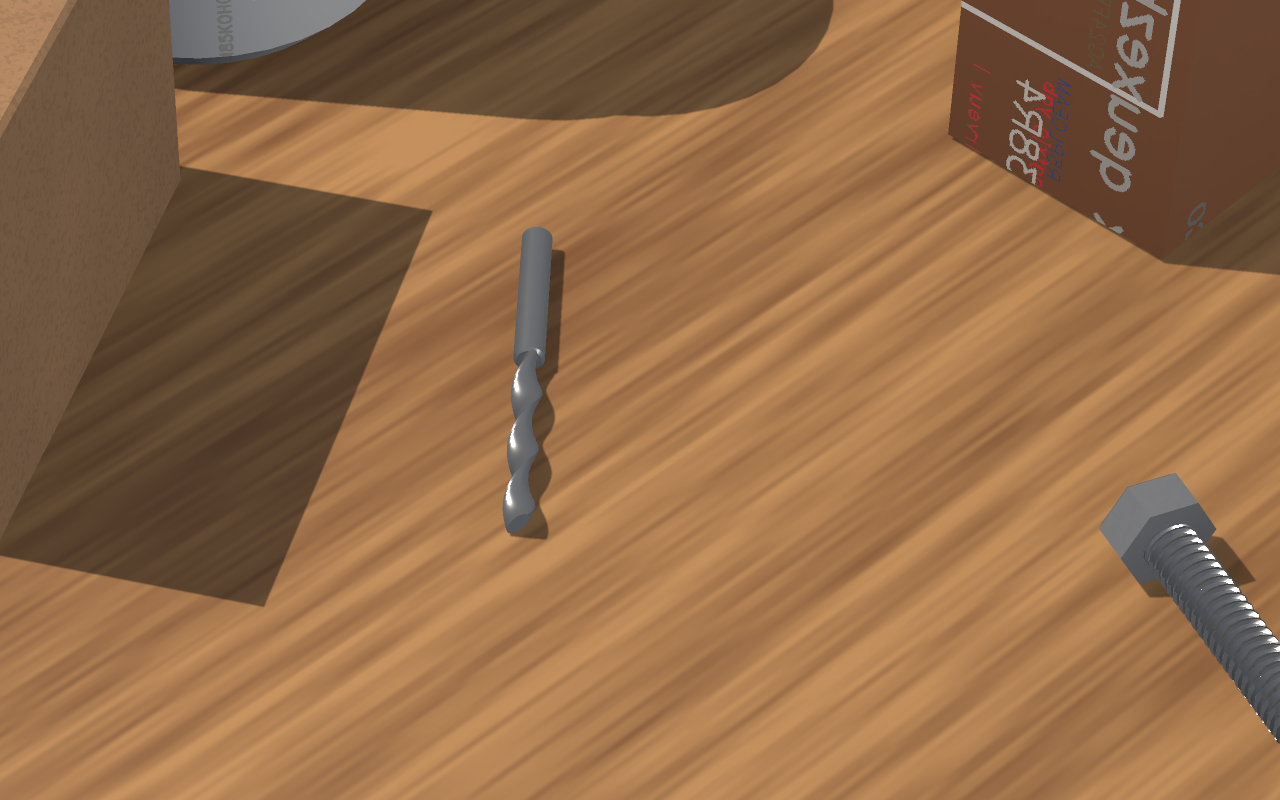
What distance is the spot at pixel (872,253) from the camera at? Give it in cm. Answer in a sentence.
By my estimate, the spot at pixel (872,253) is 58.5 cm from the camera.

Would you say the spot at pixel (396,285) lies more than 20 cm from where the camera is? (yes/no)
Yes.

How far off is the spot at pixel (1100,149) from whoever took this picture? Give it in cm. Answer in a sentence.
The camera is separated from the spot at pixel (1100,149) by 58.2 cm.

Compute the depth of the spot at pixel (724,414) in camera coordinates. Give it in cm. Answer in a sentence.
Along the camera's viewing axis, the spot at pixel (724,414) is 56.0 cm out.

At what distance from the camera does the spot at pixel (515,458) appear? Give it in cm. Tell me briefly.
The depth at the spot at pixel (515,458) is 54.8 cm.

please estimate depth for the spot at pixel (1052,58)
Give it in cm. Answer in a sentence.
The spot at pixel (1052,58) lies at roughly 57.9 cm from the camera.

